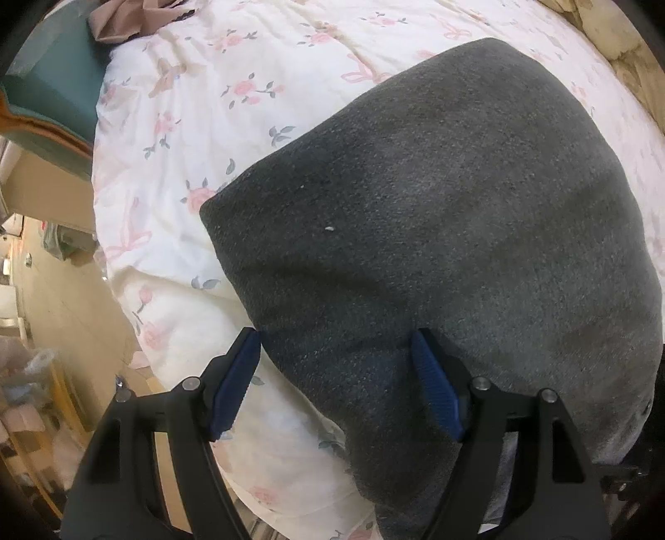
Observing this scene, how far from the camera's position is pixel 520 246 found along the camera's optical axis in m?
0.106

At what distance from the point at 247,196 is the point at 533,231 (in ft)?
0.495

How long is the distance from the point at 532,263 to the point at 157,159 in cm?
27.4

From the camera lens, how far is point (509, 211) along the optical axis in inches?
4.21

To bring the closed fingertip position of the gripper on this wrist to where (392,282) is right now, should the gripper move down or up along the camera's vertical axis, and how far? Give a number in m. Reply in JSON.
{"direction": "up", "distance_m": 0.028}

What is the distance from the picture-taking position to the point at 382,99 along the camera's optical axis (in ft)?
0.383

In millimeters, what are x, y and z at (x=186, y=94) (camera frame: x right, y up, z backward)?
(-140, 165, -173)

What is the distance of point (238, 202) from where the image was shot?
0.398 feet

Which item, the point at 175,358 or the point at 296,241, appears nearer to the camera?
the point at 296,241

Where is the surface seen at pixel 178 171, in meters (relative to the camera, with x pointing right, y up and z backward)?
(-0.120, 0.075, -0.163)

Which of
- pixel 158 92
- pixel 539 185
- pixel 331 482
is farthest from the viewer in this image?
pixel 158 92

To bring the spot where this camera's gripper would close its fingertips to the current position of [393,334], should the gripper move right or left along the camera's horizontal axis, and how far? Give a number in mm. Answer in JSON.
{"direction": "right", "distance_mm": 28}

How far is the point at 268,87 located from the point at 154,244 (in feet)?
0.511

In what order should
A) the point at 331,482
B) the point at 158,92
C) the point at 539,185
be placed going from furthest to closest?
the point at 158,92
the point at 331,482
the point at 539,185

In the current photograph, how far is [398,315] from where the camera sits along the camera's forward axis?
11.3 centimetres

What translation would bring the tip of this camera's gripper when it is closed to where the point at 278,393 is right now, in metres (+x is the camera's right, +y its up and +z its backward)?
(-0.033, -0.042, -0.009)

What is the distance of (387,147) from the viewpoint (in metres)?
0.115

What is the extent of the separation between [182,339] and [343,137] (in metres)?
0.159

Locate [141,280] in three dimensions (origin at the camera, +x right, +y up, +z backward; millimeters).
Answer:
(-142, -10, -152)

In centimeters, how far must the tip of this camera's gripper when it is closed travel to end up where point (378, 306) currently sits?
3.1

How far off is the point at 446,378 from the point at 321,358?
0.193 ft

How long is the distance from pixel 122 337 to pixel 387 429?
37.66 inches

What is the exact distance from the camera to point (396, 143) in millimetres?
115

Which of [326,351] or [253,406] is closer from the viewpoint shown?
[326,351]

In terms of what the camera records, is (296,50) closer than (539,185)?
No

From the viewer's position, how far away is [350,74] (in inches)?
6.65

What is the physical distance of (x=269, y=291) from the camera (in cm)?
12.2
